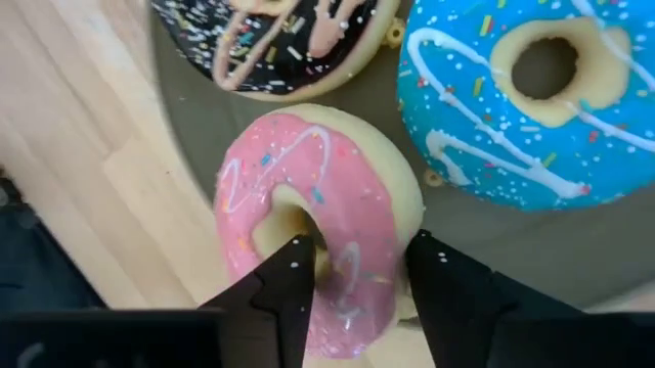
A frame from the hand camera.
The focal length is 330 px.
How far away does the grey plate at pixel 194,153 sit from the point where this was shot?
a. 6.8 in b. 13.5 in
a. 6.8 in
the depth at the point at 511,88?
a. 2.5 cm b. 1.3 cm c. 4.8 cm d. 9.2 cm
d. 9.2 cm
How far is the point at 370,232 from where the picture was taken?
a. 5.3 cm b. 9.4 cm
b. 9.4 cm
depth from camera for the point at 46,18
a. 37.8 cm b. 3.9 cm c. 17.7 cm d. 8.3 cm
c. 17.7 cm
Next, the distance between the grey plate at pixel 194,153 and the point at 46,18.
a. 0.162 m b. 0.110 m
b. 0.110 m
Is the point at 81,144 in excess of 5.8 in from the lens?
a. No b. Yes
b. Yes
